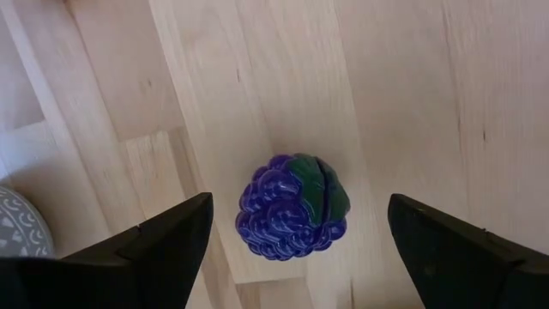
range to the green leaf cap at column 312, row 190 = 4.5 in
